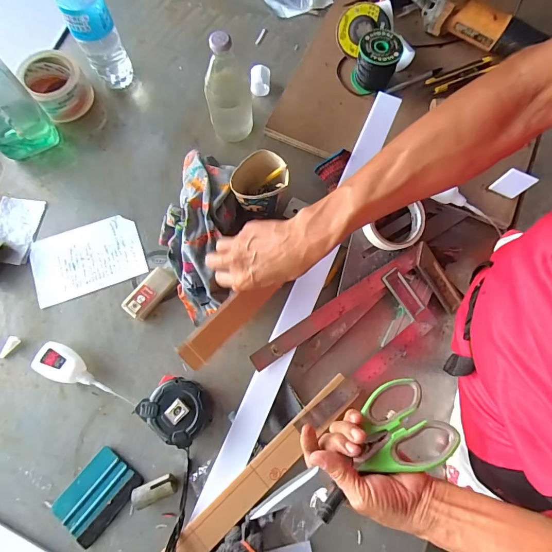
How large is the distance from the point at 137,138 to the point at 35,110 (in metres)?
0.151

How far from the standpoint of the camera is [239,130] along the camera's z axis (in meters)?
0.608

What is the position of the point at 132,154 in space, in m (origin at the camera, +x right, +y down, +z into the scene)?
(-0.239, -0.201, 0.613)

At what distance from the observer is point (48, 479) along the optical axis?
1.582 ft

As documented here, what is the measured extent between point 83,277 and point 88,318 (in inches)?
2.53

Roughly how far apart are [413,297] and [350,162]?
224 millimetres

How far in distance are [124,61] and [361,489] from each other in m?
0.741

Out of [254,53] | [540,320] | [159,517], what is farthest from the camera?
[254,53]

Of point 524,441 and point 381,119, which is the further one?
point 381,119

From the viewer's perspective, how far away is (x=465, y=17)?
0.616m

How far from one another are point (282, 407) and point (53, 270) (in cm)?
39.8

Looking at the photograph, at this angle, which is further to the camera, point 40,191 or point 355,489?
point 40,191

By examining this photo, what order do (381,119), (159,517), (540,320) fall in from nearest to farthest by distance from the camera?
(540,320), (159,517), (381,119)

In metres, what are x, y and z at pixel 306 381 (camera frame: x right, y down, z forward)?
(0.043, 0.149, 0.523)

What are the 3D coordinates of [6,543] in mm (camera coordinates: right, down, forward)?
(-334, 332, 458)

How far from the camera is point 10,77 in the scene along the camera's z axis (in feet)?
1.722

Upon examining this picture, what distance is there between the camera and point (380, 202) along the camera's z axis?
1.194ft

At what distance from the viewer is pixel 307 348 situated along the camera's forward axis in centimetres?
52.8

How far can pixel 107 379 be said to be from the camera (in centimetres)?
52.0

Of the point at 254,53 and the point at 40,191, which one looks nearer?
the point at 40,191

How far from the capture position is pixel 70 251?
0.570 meters

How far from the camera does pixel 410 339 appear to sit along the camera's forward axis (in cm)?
53.2

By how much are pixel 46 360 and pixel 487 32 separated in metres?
0.860
